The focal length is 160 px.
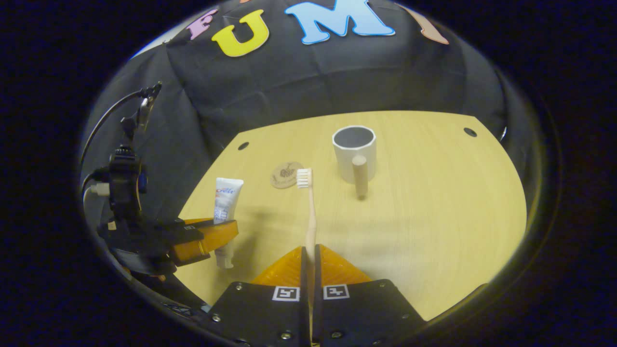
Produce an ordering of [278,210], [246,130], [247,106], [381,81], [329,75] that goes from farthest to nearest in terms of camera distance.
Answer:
1. [246,130]
2. [247,106]
3. [329,75]
4. [381,81]
5. [278,210]

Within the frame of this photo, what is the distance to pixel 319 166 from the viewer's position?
38.3 cm

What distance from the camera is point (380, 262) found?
18.2 cm

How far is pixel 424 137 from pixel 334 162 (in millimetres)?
282

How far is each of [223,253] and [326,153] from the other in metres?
0.352

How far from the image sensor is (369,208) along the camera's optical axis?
0.846 ft

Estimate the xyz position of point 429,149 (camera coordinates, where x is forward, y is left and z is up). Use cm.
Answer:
(30.2, -30.6, 8.3)

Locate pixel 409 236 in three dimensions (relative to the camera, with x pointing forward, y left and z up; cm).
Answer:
(19.4, -15.9, -10.7)

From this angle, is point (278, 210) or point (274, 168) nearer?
point (278, 210)

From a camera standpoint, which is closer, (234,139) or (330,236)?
(330,236)

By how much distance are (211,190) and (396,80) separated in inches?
31.03

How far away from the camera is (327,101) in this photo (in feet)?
1.847

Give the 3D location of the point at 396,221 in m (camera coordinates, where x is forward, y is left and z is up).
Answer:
(0.222, -0.147, -0.083)

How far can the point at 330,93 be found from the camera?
1.737ft

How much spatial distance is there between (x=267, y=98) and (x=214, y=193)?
20.92 inches

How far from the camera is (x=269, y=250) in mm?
253

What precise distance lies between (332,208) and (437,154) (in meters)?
0.301

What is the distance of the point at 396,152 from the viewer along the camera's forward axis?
13.11 inches

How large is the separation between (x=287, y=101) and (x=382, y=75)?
42.4 centimetres

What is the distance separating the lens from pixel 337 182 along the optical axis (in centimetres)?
32.7

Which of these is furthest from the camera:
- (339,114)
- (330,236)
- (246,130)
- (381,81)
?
(246,130)

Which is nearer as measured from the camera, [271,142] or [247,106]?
[271,142]

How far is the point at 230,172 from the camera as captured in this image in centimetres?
49.4
